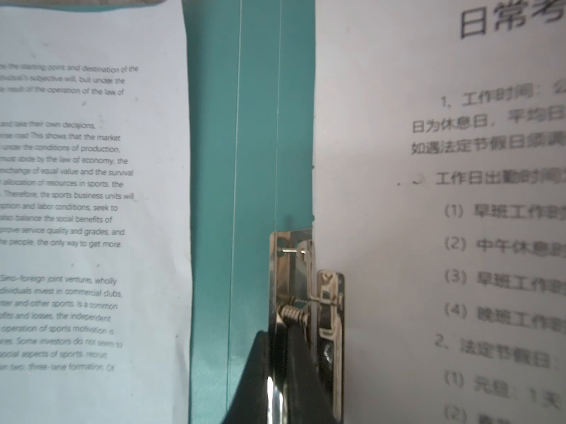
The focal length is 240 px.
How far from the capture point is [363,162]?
0.091 metres

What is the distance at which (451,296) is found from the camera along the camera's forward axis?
80 millimetres

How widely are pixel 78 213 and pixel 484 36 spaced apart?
183mm

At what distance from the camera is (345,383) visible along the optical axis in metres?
0.090

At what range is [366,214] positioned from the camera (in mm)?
90

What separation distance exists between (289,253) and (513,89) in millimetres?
89

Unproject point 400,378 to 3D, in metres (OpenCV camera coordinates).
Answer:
(0.039, 0.053, 0.082)

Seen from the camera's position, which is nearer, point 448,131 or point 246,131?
point 448,131

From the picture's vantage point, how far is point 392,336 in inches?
3.33

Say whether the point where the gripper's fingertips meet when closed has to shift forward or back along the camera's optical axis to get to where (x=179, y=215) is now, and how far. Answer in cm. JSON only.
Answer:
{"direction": "forward", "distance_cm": 2.0}

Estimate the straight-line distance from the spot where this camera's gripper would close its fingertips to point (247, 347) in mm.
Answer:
16

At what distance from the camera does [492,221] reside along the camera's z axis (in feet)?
0.257

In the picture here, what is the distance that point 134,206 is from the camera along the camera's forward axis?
11.6 centimetres

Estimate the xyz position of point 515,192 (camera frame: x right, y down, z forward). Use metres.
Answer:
(0.072, -0.006, 0.077)

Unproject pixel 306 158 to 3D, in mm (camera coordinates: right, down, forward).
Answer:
(9, -21, 100)

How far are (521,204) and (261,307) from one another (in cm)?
9.6

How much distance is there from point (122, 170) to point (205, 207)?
0.048 meters

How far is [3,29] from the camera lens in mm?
117

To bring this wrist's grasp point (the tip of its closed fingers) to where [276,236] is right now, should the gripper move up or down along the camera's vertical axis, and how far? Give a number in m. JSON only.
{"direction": "up", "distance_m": 0.040}

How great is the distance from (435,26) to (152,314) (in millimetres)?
163

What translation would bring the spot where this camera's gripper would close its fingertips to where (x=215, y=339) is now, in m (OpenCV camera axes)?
(-0.026, 0.006, 0.014)

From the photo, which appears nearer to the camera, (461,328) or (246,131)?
(461,328)

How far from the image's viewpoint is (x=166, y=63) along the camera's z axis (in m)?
0.118

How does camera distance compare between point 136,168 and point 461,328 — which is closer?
point 461,328

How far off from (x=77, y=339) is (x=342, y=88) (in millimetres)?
164
